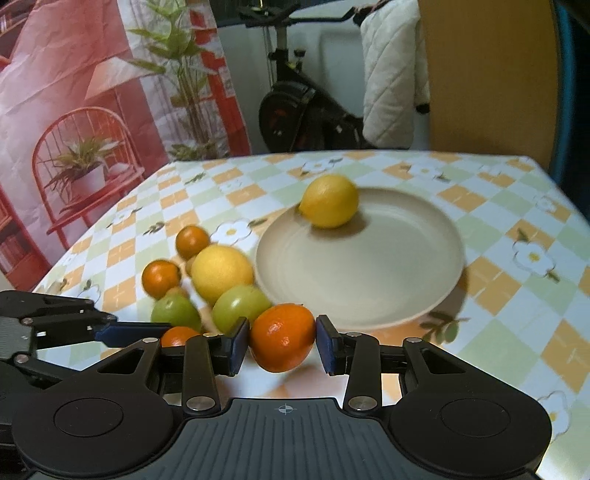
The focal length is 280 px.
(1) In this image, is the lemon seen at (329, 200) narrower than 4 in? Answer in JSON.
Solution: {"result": true}
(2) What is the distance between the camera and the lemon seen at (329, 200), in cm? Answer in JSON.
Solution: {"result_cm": 26.8}
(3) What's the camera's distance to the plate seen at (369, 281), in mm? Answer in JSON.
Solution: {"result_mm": 232}
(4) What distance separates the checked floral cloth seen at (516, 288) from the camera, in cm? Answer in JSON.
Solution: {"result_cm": 18.2}
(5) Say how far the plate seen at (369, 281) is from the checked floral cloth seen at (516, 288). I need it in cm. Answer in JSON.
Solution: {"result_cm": 14.6}
